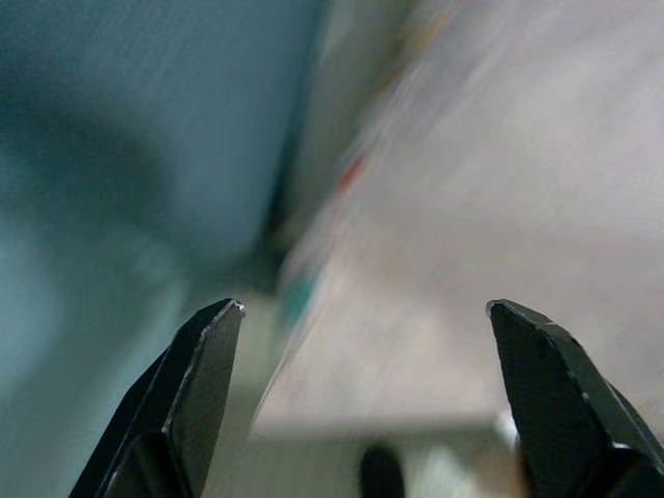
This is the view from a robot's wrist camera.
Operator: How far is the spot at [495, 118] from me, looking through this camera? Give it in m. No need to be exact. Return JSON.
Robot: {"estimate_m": 0.17}
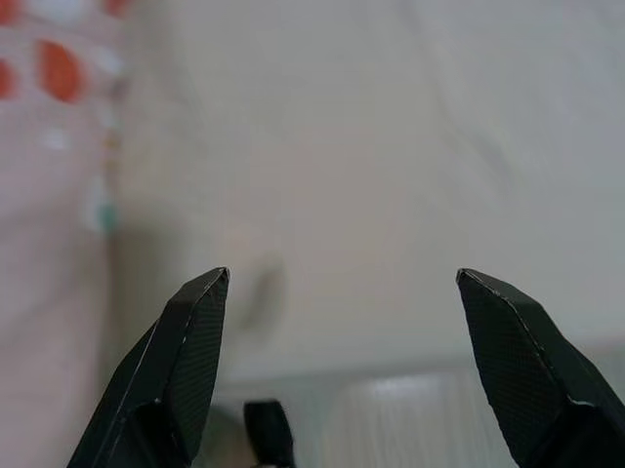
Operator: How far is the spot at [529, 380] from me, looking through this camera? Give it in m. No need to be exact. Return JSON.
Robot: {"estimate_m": 0.08}
